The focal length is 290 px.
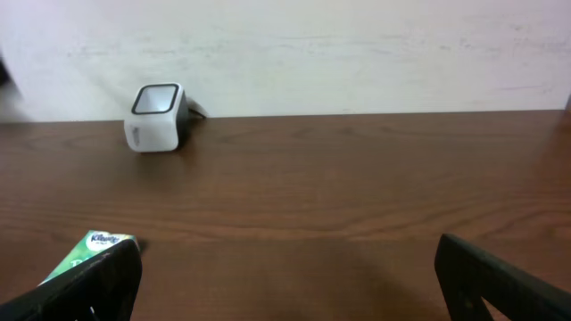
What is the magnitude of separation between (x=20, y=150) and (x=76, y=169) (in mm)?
172

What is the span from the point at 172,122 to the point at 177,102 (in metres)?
0.047

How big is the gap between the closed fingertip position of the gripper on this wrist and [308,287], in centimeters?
19.1

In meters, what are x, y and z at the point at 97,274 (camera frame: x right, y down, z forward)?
(-0.048, 0.030, 0.074)

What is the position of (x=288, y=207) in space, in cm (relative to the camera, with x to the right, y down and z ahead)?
(0.7, 6.0, 36.1)

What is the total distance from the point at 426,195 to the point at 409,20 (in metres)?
0.319

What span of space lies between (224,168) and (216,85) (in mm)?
210

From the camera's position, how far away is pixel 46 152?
522 millimetres

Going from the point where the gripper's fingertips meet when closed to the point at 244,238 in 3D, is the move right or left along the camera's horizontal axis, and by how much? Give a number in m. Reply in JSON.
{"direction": "left", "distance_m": 0.042}

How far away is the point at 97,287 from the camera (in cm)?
7.3

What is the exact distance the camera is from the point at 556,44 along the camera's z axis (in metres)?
0.508

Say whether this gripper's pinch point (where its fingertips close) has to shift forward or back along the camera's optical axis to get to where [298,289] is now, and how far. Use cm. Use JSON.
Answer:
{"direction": "forward", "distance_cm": 16.9}

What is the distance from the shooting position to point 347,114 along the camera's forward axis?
596 millimetres

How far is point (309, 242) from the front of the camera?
1.025 feet

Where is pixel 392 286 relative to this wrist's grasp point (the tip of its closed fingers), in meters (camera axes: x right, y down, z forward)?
(0.100, 0.081, 0.167)

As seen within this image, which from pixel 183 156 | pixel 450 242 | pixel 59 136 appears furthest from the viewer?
pixel 59 136

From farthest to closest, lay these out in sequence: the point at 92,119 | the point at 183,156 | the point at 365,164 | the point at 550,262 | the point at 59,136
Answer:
1. the point at 92,119
2. the point at 59,136
3. the point at 183,156
4. the point at 365,164
5. the point at 550,262

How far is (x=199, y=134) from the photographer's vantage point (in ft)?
1.815

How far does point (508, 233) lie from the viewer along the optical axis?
30.7cm

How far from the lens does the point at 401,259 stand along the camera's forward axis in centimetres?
28.6

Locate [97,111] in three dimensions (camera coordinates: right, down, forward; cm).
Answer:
(-39.8, -10.2, 61.7)

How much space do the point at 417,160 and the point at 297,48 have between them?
0.287m

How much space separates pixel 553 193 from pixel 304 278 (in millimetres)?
339

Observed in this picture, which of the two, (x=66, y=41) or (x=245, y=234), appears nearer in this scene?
(x=245, y=234)

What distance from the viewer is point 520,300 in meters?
0.063

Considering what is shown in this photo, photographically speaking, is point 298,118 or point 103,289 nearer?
point 103,289

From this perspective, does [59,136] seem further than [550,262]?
Yes
